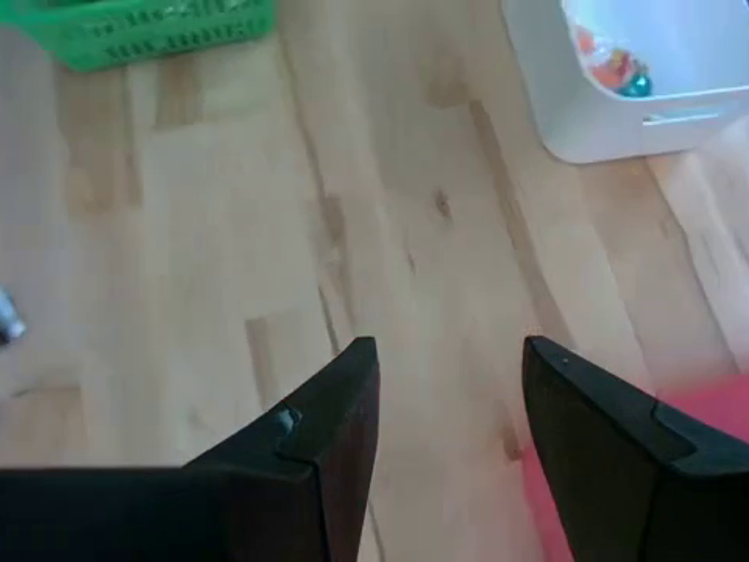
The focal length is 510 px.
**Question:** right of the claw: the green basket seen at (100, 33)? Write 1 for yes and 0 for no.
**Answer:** 0

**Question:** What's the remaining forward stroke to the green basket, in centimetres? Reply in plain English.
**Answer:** 21.7 cm.

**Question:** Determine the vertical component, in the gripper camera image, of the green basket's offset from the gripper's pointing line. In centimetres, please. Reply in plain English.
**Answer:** Nudge it 8.4 cm up.

